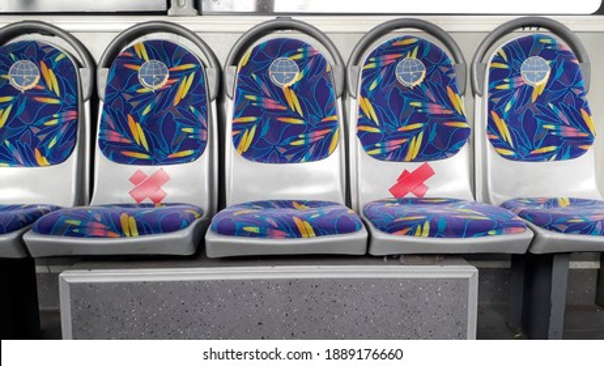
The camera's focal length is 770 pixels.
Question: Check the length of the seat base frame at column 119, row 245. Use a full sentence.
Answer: The longest side of the seat base frame at column 119, row 245 is approximately 1.4 feet.

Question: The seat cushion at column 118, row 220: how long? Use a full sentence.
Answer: The estimate for the length of the seat cushion at column 118, row 220 is 1.4 feet.

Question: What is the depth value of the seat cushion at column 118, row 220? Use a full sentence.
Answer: From the viewpoint of this photo, the seat cushion at column 118, row 220 is 6.3 feet away.

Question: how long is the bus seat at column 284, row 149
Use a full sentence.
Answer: Judging from the image, the bus seat at column 284, row 149 is about 2.3 feet long.

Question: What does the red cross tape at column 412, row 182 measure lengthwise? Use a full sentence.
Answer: The real-world length of the red cross tape at column 412, row 182 comes to approximately 0.5 feet.

